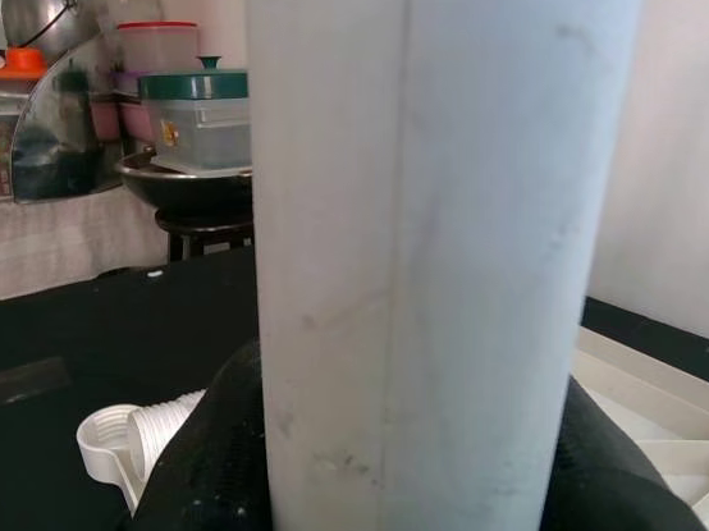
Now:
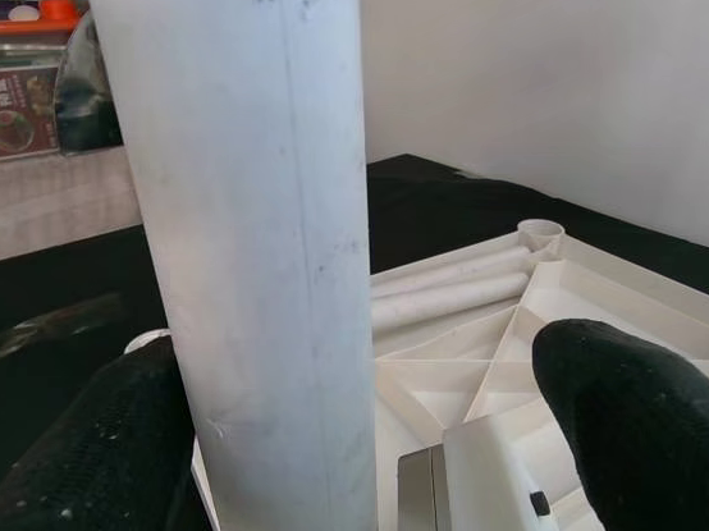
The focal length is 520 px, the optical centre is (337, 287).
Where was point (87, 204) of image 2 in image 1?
[38, 254]
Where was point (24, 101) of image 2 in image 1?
out of view
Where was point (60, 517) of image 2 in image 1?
on the gripper
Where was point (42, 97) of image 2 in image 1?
out of view
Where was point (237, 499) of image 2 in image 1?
on the gripper
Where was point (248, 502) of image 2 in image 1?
moved
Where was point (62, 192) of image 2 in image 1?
[11, 241]
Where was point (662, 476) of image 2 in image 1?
on the gripper
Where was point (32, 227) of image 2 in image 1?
out of view
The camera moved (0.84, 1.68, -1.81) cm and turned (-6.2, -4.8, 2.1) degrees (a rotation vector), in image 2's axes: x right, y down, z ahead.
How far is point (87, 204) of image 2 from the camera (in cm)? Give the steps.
Match in image 1: (38, 254)
Lens distortion: small
With the camera's turn undone = (38, 254) rotated by (6.2, 4.8, -2.1) degrees = (88, 209)
Parallax in y = 209 - 204 = 5 px, too small to triangulate
Depth ~ 110.8 cm
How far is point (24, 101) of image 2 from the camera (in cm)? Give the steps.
Match in image 1: out of view, so can't triangulate
Depth ~ 100.6 cm
